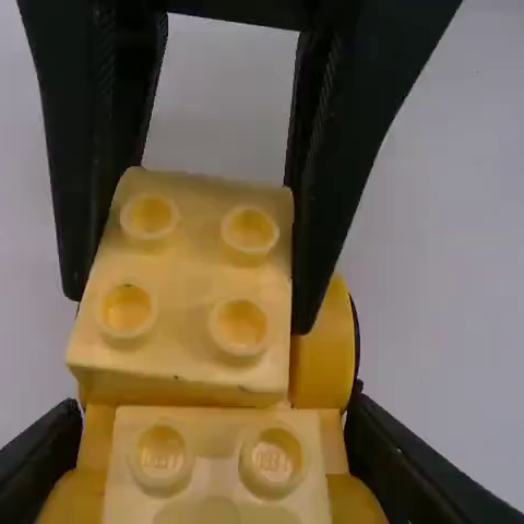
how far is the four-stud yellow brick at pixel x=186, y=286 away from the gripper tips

Straight-line range from the fingertips to the four-stud yellow brick at pixel x=186, y=286: 0.04 m.

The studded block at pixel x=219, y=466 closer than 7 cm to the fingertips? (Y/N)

Y

